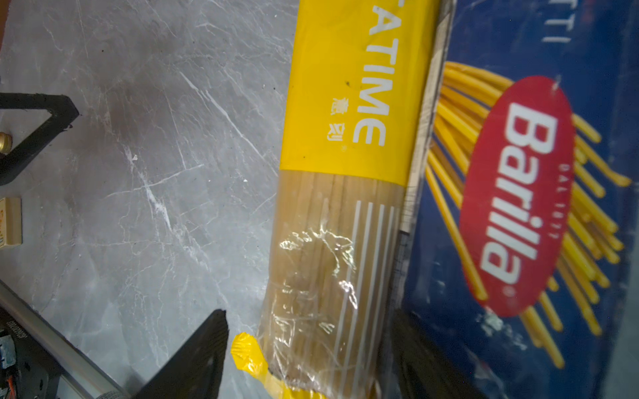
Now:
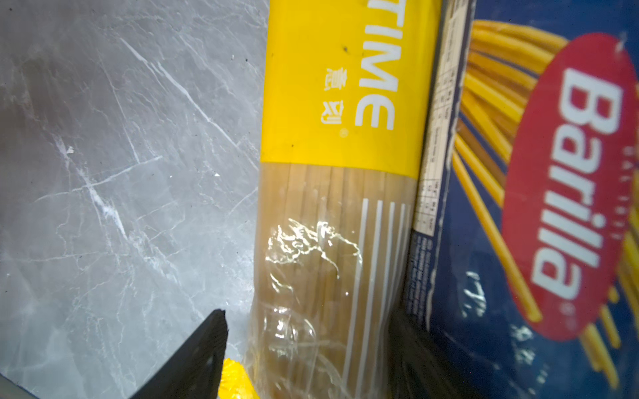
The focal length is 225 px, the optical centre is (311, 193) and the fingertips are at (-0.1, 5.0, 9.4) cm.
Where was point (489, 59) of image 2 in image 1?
[455, 92]
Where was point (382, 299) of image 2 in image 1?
[370, 285]
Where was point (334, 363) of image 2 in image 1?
[328, 336]
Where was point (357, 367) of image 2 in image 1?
[347, 341]
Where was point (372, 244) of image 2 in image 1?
[363, 238]
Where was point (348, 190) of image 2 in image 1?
[346, 193]
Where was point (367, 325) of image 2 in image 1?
[357, 305]
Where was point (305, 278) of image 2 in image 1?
[309, 263]
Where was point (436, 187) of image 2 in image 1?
[414, 193]
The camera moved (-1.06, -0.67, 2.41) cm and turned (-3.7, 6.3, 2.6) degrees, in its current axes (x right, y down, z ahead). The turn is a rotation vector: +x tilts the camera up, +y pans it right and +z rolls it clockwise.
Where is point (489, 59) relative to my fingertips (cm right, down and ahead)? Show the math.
Match in image 1: (455, 92)
Lens distortion: small
Without the rotation = (455, 92) rotated by (3.7, -6.3, -2.6) degrees = (421, 75)
Shift in x = 421 − 489 = -68 px
Pixels from centre = 421 − 311 = 110 px
Depth = (focal length × move right − pixels from centre × move ahead) ÷ shift = (225 × (-1.06) − 110 × 2.41) ÷ (-68) = (-238.5 − 265.1) ÷ (-68) = -503.6 ÷ (-68) = 7.4 cm
Right of the camera ≈ 5.9 cm
Down from the camera ≈ -4.1 cm
Offset = (right, down, depth) − fingertips = (5.9, -4.1, 7.4) − (-0.1, 5.0, 9.4) = (6.0, -9.1, -2.0) cm
Would closing now pinch that exact spot? no
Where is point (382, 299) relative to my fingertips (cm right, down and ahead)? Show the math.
Match in image 1: (370, 285)
Lens distortion: small
Without the rotation = (370, 285) rotated by (3.7, -6.3, -2.6) degrees = (347, 265)
Shift in x = 347 − 382 = -35 px
Pixels from centre = 347 − 311 = 36 px
Depth = (focal length × move right − pixels from centre × move ahead) ÷ shift = (225 × (-1.06) − 36 × 2.41) ÷ (-35) = (-238.5 − 86.76) ÷ (-35) = -325.26 ÷ (-35) = 9.3 cm
Right of the camera ≈ 2.9 cm
Down from the camera ≈ 4.1 cm
Offset = (right, down, depth) − fingertips = (2.9, 4.1, 9.3) − (-0.1, 5.0, 9.4) = (3.0, -0.9, -0.1) cm
Would closing now pinch that exact spot? maybe
